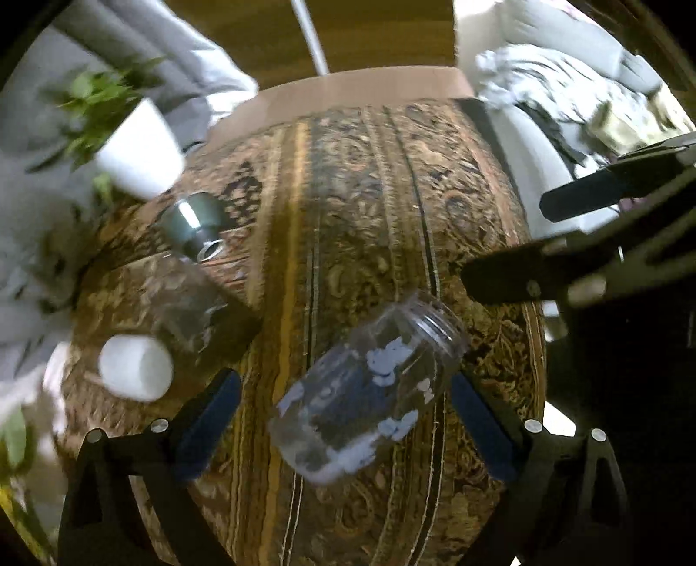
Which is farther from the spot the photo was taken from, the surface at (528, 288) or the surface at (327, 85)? surface at (327, 85)
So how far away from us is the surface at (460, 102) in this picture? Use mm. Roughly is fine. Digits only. 273
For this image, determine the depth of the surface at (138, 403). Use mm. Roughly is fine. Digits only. 232
